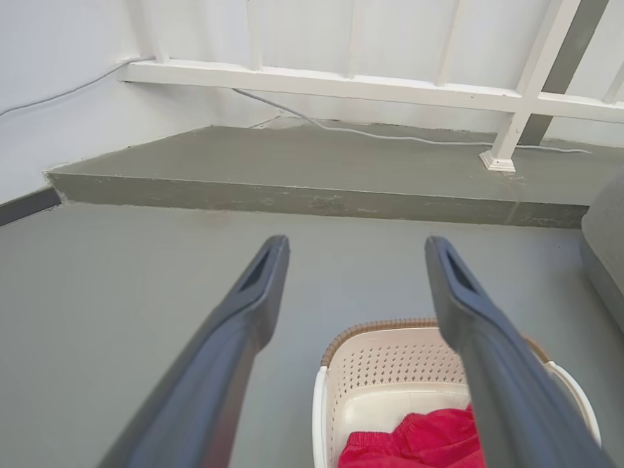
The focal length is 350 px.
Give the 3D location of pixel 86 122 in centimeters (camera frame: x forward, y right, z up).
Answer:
(73.9, -46.7, 23.3)

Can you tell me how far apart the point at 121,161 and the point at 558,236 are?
1017 millimetres

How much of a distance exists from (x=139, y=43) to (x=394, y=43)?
605mm

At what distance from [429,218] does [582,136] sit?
2.136ft

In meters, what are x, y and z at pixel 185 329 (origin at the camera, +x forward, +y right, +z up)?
(0.584, -0.207, -0.156)

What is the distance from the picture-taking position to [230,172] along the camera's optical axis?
77.5 centimetres

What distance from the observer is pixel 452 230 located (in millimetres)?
759

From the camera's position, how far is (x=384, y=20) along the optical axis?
0.844 metres

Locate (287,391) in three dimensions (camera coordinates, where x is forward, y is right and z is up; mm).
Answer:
(512, -36, -231)

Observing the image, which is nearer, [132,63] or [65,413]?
[65,413]

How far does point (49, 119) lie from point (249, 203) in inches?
16.22

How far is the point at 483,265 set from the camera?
68.4cm

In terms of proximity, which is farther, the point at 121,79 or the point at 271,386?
the point at 121,79

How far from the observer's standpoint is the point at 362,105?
969 millimetres

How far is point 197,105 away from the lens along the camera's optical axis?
2.873 feet

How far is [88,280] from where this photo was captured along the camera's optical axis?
649mm

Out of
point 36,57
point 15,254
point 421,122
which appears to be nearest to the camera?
point 36,57

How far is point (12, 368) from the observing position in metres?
0.531

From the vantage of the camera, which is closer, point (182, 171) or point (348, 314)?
point (348, 314)

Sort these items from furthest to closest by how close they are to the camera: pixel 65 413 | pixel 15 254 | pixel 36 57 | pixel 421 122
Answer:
pixel 421 122, pixel 15 254, pixel 36 57, pixel 65 413

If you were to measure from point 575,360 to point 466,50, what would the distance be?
78.9 centimetres

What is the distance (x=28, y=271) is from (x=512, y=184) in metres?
1.024

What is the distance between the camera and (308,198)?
75.5 centimetres
